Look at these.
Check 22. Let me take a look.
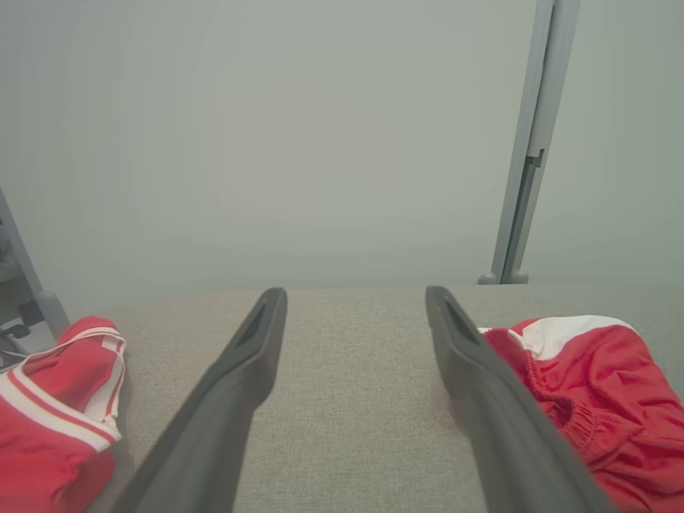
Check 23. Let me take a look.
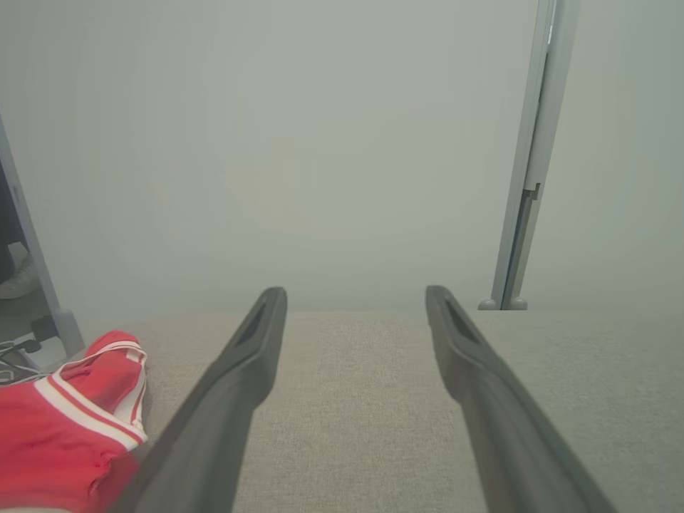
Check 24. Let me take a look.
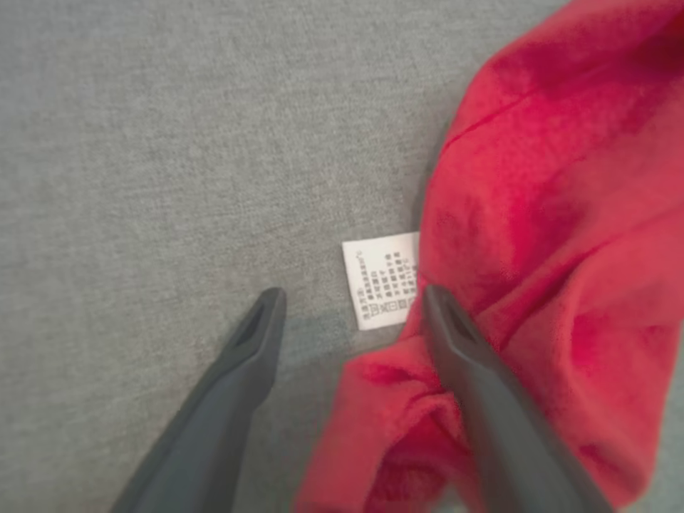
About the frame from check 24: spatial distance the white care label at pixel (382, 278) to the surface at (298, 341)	2.9 centimeters
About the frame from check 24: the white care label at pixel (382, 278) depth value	10.1 centimeters
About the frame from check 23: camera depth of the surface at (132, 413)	27.3 centimeters
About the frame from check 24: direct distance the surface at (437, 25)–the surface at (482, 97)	5.1 centimeters
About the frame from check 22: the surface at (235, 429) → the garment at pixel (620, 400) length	25.8 centimeters
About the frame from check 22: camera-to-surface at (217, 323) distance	40.2 centimeters
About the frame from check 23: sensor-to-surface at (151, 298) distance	78.3 centimeters
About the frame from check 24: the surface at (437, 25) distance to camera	13.7 centimeters
